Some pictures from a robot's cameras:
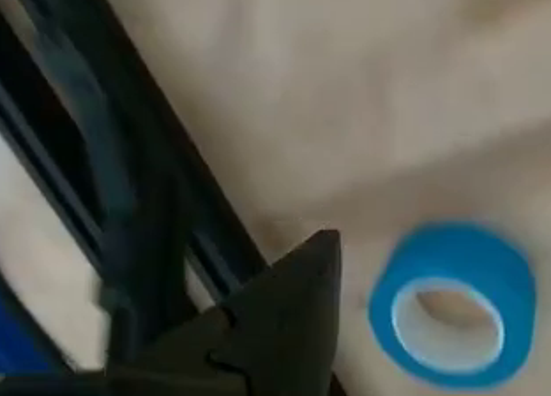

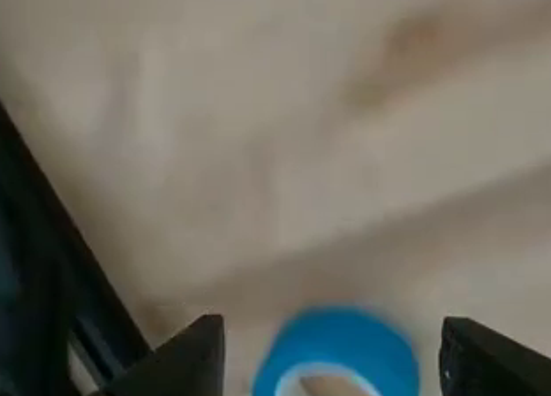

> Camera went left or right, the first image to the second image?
right
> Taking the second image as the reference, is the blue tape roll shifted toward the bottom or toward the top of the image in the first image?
toward the top
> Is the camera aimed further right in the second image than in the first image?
yes
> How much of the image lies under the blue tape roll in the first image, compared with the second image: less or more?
more
